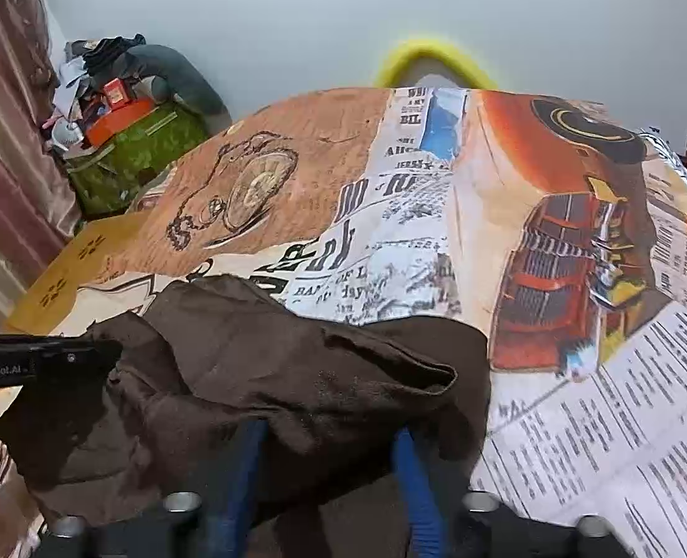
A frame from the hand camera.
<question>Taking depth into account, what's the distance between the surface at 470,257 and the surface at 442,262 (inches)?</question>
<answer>0.6 in</answer>
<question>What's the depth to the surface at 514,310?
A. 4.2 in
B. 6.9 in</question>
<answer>B. 6.9 in</answer>
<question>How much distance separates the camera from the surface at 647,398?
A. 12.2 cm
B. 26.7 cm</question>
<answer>A. 12.2 cm</answer>
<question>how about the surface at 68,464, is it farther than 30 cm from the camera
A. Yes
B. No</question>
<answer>B. No</answer>
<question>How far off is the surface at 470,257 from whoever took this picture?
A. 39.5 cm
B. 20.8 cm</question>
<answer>B. 20.8 cm</answer>
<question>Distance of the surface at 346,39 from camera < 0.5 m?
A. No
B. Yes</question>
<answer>A. No</answer>
